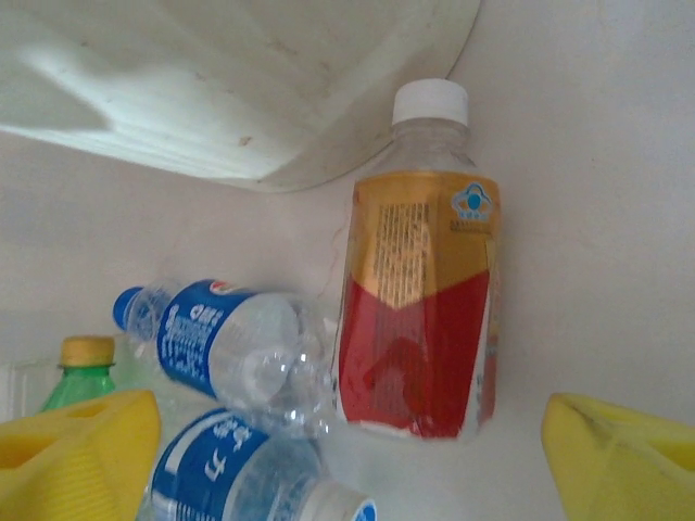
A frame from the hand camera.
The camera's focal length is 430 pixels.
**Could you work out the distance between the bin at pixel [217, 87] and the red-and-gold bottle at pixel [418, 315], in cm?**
9.4 cm.

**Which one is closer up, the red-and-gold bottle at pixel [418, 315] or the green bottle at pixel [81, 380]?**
The red-and-gold bottle.

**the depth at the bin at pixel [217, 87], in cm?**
12.8 cm.

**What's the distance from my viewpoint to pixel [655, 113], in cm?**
16.1 cm.

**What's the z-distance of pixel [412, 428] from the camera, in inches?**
5.4 in.

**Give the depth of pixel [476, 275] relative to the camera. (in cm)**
14.3 cm.

